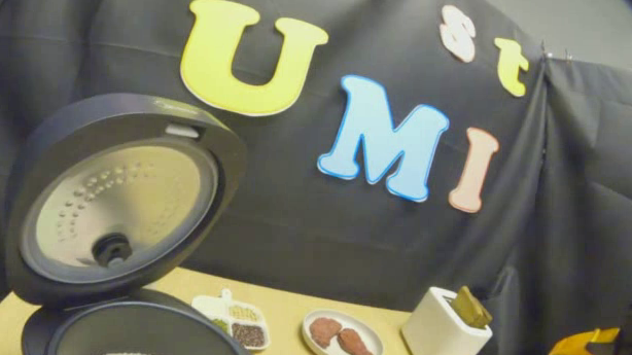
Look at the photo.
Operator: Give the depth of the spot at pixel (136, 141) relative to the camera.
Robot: 21.4 cm
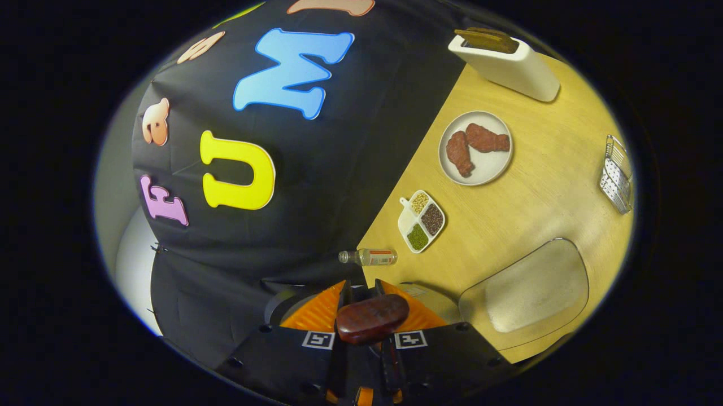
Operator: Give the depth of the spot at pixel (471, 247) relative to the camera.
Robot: 35.7 cm
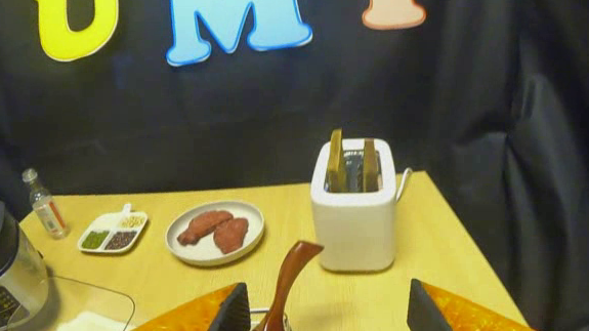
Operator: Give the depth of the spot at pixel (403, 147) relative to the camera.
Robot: 92.7 cm
